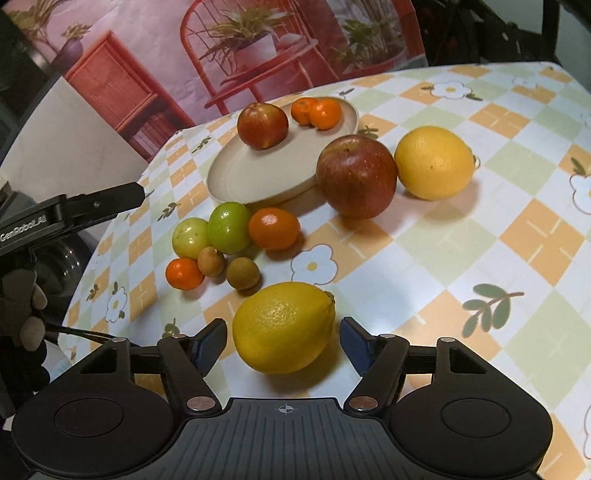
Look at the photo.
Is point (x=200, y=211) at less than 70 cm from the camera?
yes
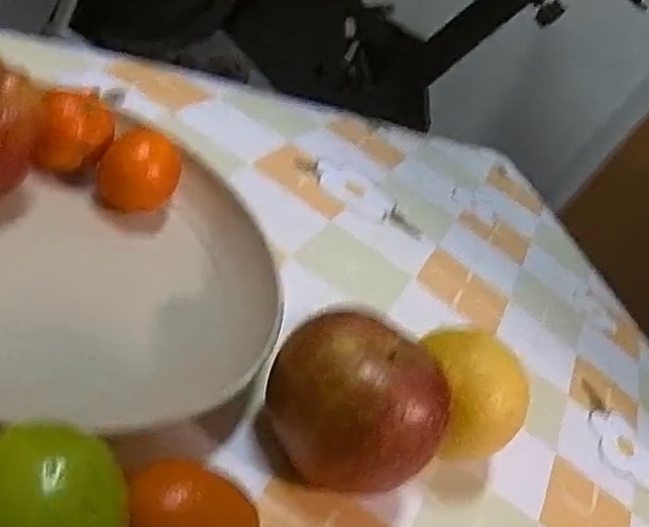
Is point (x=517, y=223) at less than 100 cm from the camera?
yes
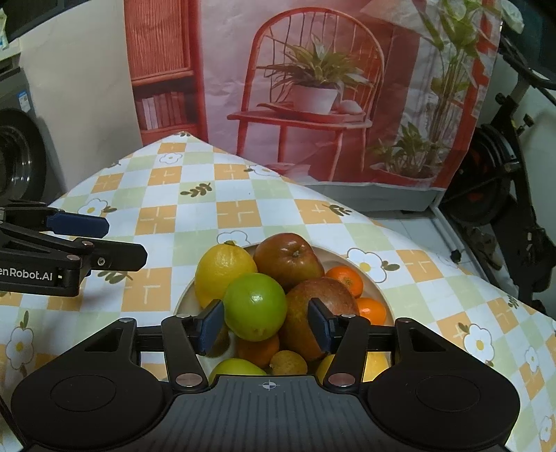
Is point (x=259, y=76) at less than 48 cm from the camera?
no
